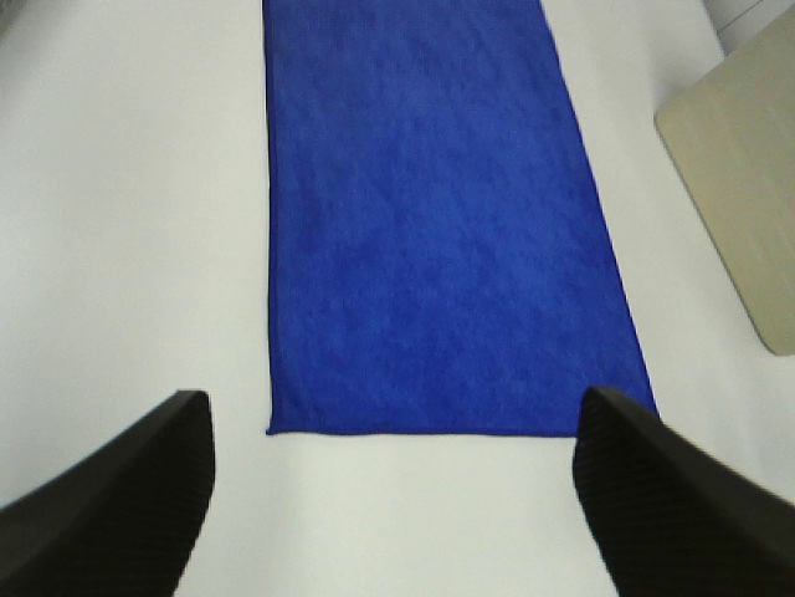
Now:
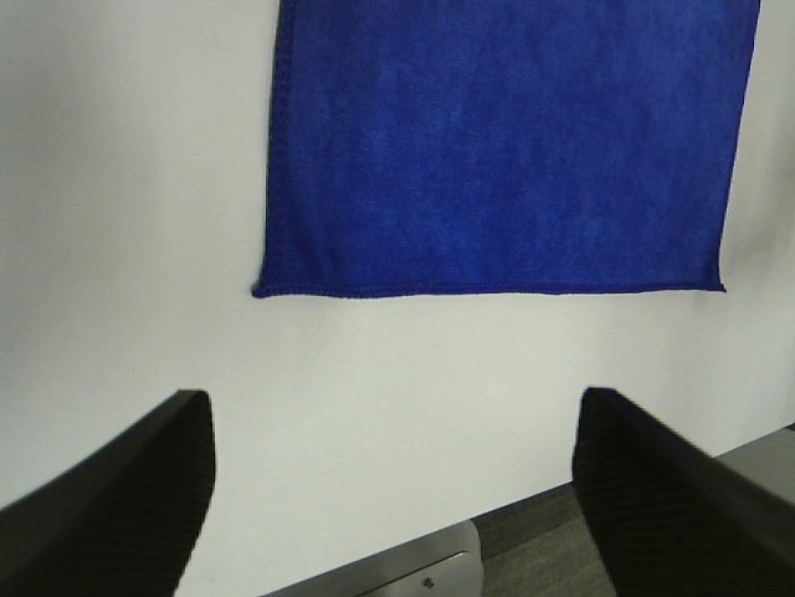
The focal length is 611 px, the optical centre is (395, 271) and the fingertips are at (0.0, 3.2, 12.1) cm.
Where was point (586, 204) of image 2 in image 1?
[507, 372]
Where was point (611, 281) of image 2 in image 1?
[551, 427]
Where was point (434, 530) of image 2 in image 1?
out of view
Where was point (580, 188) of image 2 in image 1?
[497, 361]
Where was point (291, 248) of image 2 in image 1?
[288, 404]
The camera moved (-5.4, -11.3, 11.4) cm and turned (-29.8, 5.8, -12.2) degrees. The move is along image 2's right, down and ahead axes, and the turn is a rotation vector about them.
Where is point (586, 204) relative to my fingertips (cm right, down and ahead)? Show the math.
In image 1: (507, 372)
Lens distortion: small
With the camera's turn undone = (507, 372) rotated by (29.8, -5.8, 12.2) degrees = (457, 63)
Parallax in y = 63 - 204 = -141 px
Pixels from centre = 63 - 271 = -208 px
Depth = (focal length * move down - pixels from centre * move ahead) / parallax = (611 * (-11.3) - (-208) * 11.4) / (-141) = (-6904.3 - (-2371.2)) / (-141) = -4533.1 / (-141) = 32.1 cm
Right of the camera = (x - centre x) * depth / focal length = (586 - 395) * 32.1 / 611 = 10.0 cm
Down from the camera = (y - centre y) * depth / focal length = (204 - 271) * 32.1 / 611 = -3.5 cm
Offset = (right, down, depth) - fingertips = (10.0, -3.5, 32.1) - (0.0, 3.2, 12.1) = (10.0, -6.7, 20.0) cm
Between the fingers? no
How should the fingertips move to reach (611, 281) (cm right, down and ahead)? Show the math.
In image 1: (551, 427)
Lens distortion: small
With the camera's turn undone = (551, 427) rotated by (29.8, -5.8, 12.2) degrees = (484, 127)
Parallax in y = 127 - 281 = -154 px
Pixels from centre = 127 - 271 = -144 px
Depth = (focal length * move down - pixels from centre * move ahead) / parallax = (611 * (-11.3) - (-144) * 11.4) / (-154) = (-6904.3 - (-1641.6)) / (-154) = -5262.7 / (-154) = 34.2 cm
Right of the camera = (x - centre x) * depth / focal length = (611 - 395) * 34.2 / 611 = 12.1 cm
Down from the camera = (y - centre y) * depth / focal length = (281 - 271) * 34.2 / 611 = 0.6 cm
Offset = (right, down, depth) - fingertips = (12.1, 0.6, 34.2) - (0.0, 3.2, 12.1) = (12.1, -2.6, 22.1) cm
Between the fingers? no
